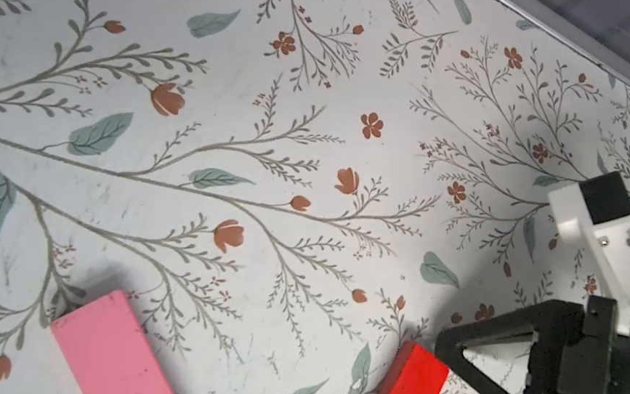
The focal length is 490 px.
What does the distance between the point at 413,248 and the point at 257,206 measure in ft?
0.324

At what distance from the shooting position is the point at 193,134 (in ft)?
0.922

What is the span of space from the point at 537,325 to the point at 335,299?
11.3cm

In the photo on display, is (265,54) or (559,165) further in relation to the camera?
(559,165)

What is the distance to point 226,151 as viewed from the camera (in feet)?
0.933

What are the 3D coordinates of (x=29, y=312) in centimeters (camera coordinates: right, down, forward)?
(-11.7, 4.5, 24.7)

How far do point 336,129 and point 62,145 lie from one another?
5.38 inches

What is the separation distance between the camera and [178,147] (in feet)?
0.911

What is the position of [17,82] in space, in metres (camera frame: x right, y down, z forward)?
(-0.132, -0.050, 0.262)

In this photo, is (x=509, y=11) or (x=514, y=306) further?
(x=509, y=11)

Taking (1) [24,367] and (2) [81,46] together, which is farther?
(2) [81,46]

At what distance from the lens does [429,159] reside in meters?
0.325

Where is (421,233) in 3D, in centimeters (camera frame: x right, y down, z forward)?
(7.1, 2.2, 31.2)

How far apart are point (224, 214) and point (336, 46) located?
12.3 cm

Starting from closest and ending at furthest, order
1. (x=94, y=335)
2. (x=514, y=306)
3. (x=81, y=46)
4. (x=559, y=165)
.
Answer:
(x=94, y=335), (x=81, y=46), (x=514, y=306), (x=559, y=165)

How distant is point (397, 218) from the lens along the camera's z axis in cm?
30.9

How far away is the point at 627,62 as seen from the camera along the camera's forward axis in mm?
448

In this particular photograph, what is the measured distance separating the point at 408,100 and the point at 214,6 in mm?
130

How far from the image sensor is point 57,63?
10.56 inches

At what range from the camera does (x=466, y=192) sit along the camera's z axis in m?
0.329

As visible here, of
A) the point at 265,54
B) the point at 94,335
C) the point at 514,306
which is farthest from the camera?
the point at 514,306

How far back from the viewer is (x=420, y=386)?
273 mm

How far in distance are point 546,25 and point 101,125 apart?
35.4 centimetres
